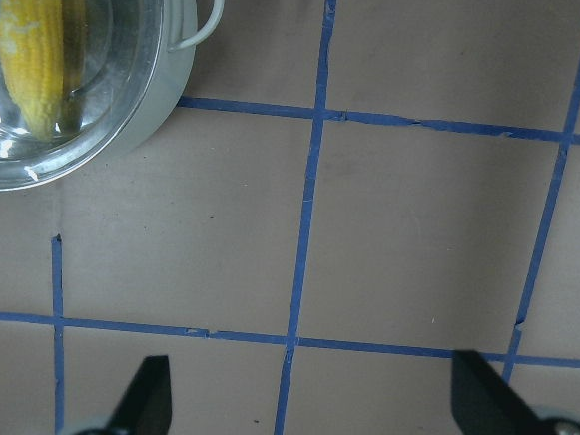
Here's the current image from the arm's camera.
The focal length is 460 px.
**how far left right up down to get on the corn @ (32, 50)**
7.3 inches left, then 5.6 inches up

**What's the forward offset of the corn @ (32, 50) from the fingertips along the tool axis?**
About 7.4 inches

